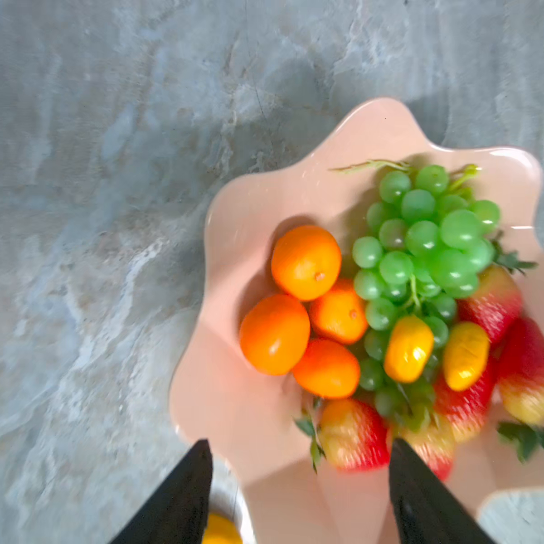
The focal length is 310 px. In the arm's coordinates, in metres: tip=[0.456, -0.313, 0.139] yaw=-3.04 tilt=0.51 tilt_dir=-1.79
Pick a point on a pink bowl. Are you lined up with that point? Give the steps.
Pink bowl: at (236, 406)
Where the gripper would land: (273, 379)
Error right in the image ≈ -0.021 m
Error up in the image ≈ -0.015 m
Image right, in the arm's axes = (cos(yaw), sin(yaw)) = (cos(-3.04), sin(-3.04)) = (-0.995, -0.101)
Image up, in the arm's axes = (-sin(yaw), cos(yaw)) = (0.101, -0.995)
Move = error right × image right + error up × image up = -0.021 × (-0.995, -0.101) + (-0.015) × (0.101, -0.995) = (0.019, 0.017) m
Target = tip + move = (0.456, -0.313) + (0.019, 0.017) = (0.475, -0.296) m
Distance to move = √(0.019² + 0.017²) = 0.025 m
Lined up (within 0.02 m)? 0.025 ≥ 0.02, so no
